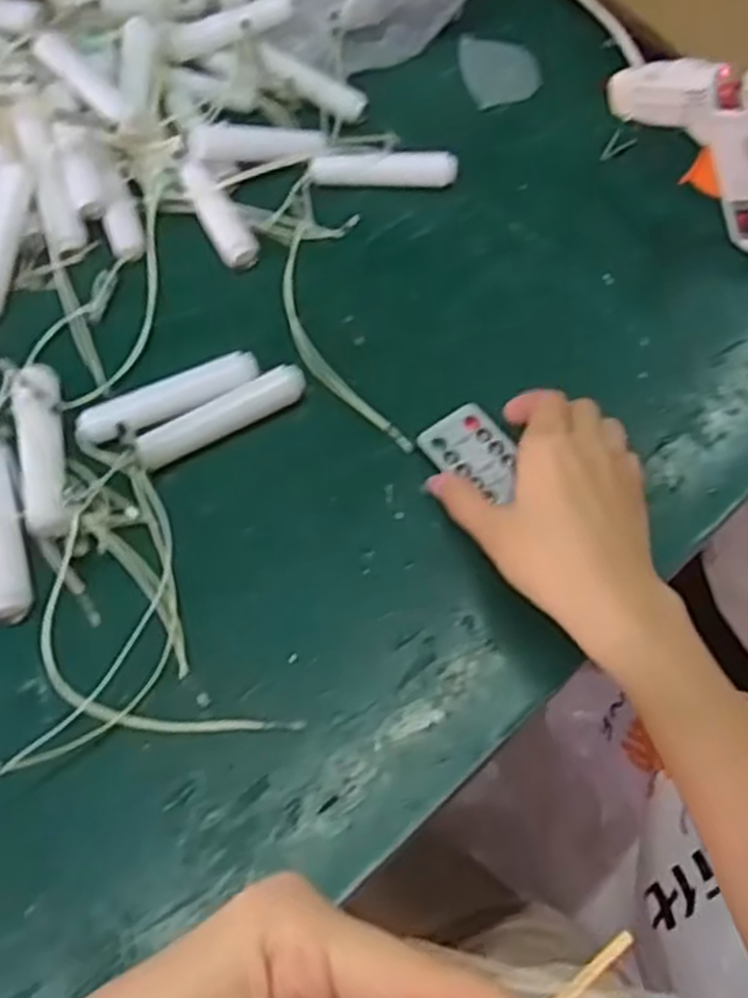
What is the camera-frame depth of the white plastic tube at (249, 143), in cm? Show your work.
Opposite edges: (186, 142), (328, 146)
Real size across the line of sight ≈ 8.6 cm
Apparent size = √((328 − 186)² + (146 − 142)²) = 142 px
Focal length ≈ 870 px
Depth = focal length × real size / apparent size = 870 × 8.6 / 142 = 52.7 cm
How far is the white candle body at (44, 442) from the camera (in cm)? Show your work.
Opposite edges: (31, 365), (49, 538)
Real size across the line of sight ≈ 8.2 cm
Apparent size = √((49 − 31)² + (538 − 365)²) = 174 px
Depth = focal length × real size / apparent size = 870 × 8.2 / 174 = 41.0 cm
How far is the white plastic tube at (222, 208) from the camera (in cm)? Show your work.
Opposite edges: (186, 158), (249, 266)
Real size across the line of sight ≈ 7.3 cm
Apparent size = √((249 − 186)² + (266 − 158)²) = 125 px
Depth = focal length × real size / apparent size = 870 × 7.3 / 125 = 50.8 cm
